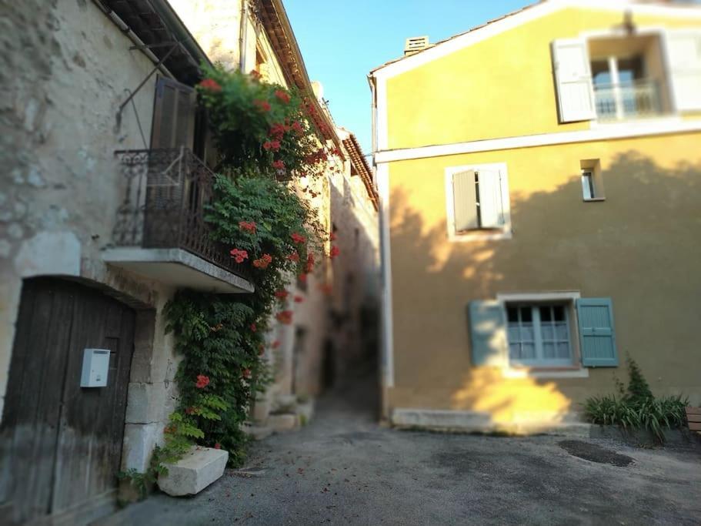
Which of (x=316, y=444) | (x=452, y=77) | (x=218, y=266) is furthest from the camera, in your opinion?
(x=452, y=77)

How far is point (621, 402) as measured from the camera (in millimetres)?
7113

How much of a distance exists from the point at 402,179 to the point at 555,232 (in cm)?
294

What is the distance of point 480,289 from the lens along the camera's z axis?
802 centimetres

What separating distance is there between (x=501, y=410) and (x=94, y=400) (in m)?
6.16

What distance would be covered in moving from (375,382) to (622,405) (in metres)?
10.1

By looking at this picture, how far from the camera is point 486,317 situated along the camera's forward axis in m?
7.84

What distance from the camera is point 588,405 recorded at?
7219 mm

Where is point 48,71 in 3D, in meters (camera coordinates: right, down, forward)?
(-2.51, -1.60, 3.71)

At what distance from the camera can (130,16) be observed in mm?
4852

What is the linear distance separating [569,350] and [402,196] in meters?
4.07

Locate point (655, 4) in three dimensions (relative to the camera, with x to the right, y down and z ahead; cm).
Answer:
(372, -315, 543)

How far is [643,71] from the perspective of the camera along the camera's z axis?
620 cm

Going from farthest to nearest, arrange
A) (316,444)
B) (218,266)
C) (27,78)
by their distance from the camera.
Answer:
1. (316,444)
2. (218,266)
3. (27,78)

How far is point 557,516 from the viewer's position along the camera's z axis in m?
4.32

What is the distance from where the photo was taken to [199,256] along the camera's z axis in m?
4.57

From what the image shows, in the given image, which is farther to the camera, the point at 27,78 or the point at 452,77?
the point at 452,77

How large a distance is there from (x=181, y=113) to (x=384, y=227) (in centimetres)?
444

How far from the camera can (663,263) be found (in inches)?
293

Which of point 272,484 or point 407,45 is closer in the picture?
point 272,484

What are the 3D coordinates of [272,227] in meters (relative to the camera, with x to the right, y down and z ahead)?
(-0.96, -0.43, 5.45)

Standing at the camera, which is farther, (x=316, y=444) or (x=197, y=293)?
(x=316, y=444)

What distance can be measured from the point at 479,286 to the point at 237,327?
4410 mm
